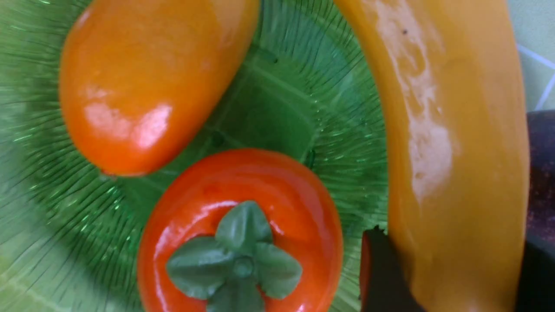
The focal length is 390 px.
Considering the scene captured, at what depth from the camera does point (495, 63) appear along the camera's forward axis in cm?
8.3

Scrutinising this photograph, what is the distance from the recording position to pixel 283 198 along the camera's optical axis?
5.53 inches

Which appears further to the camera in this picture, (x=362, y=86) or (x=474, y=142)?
(x=362, y=86)

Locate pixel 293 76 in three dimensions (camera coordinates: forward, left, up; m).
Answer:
(0.213, -0.004, 0.047)

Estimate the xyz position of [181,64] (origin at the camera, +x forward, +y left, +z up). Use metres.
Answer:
(0.158, 0.042, 0.040)

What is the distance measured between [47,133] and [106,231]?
0.059 meters

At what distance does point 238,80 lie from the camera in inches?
8.39

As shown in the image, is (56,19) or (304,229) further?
(56,19)

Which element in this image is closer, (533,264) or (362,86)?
(533,264)

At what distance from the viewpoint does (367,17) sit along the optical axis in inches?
3.56

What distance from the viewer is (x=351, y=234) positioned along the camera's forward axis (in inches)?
8.07

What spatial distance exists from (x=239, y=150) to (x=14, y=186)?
0.125 m

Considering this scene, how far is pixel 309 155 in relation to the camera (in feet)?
0.692

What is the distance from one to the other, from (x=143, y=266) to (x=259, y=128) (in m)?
0.096

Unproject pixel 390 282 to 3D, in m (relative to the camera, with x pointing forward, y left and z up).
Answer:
(0.086, -0.023, -0.026)

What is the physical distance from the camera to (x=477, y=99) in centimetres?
8.6

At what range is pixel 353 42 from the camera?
0.204m

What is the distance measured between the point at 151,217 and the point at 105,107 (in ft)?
0.158

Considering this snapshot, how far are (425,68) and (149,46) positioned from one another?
0.370 ft

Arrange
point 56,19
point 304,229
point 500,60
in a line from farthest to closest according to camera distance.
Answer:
point 56,19 > point 304,229 > point 500,60

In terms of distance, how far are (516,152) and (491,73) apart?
1.8 cm

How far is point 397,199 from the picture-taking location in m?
0.102

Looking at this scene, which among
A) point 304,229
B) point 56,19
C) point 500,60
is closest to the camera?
point 500,60
